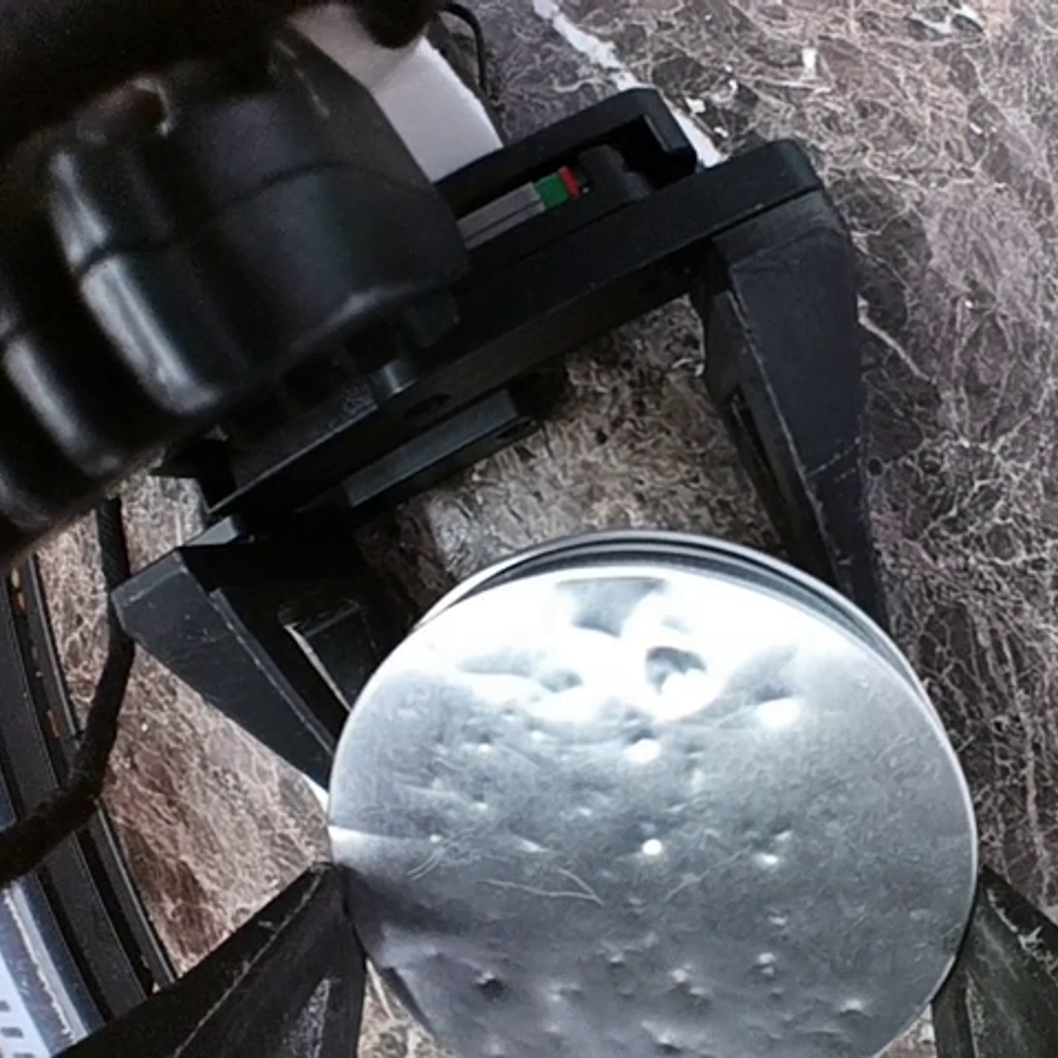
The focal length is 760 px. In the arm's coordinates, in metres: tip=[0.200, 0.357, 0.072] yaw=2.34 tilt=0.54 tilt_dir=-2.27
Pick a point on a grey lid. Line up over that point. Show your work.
Grey lid: pixel (651, 810)
Going straight down, the gripper lands at: (645, 913)
Offset right in the picture ≈ 0.002 m
Offset up in the picture ≈ 0.019 m
Picture right, in the arm's axes = (cos(yaw), sin(yaw)) = (cos(2.34), sin(2.34)) = (-0.696, 0.718)
Picture up, in the arm's axes = (-sin(yaw), cos(yaw)) = (-0.718, -0.696)
Move = offset right × picture right + offset up × picture up = 0.002 × (-0.696, 0.718) + 0.019 × (-0.718, -0.696) = (-0.015, -0.012) m
Goal = tip + move = (0.200, 0.357) + (-0.015, -0.012) = (0.185, 0.345) m
Length of the move = √((-0.015)² + (-0.012)²) = 0.019 m
Lined up before moving (within 0.02 m)? 0.019 < 0.02, so yes
